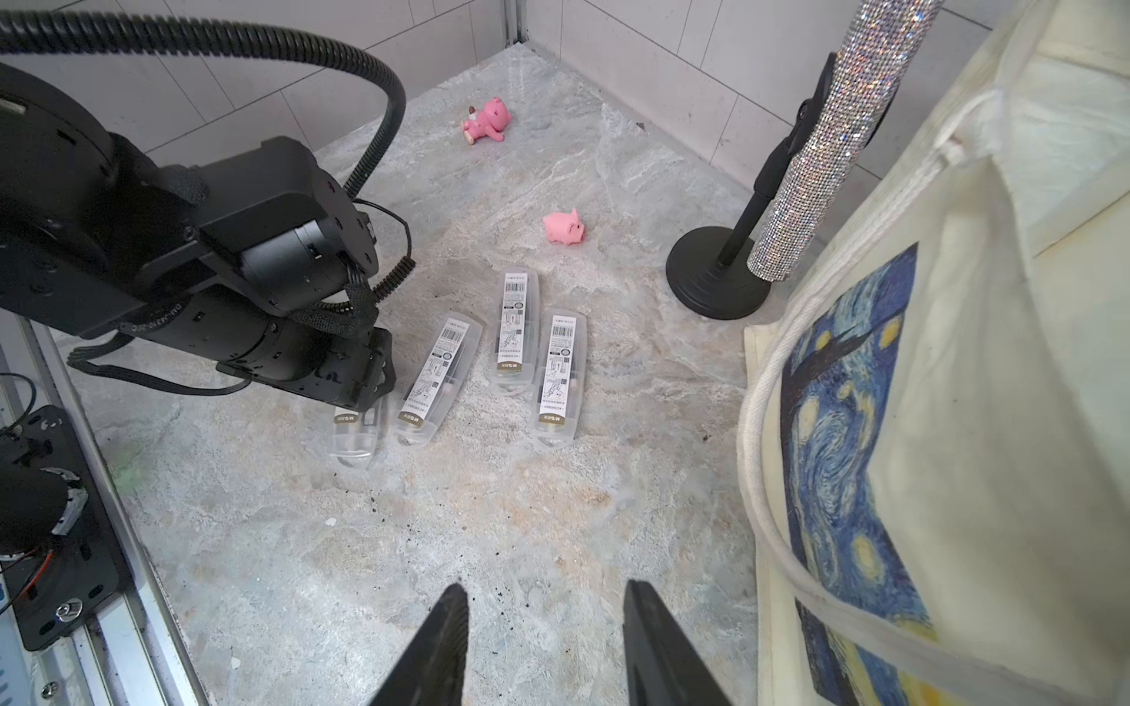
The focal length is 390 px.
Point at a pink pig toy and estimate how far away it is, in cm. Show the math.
Pixel: (488, 121)
Edges: (463, 134), (509, 113)
Size in the image = √((509 - 463)² + (134 - 113)²) = 51 px
Actual size ≈ 6.8 cm
Distance from the camera = focal length · actual size / size in the image = 390 · 6.8 / 51 = 52.0 cm
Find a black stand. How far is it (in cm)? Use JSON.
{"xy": [720, 290], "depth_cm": 42.7}
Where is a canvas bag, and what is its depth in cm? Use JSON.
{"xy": [931, 469], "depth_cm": 14.8}
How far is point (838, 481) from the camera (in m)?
0.21
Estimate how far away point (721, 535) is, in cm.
34.4
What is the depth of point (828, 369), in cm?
24.9
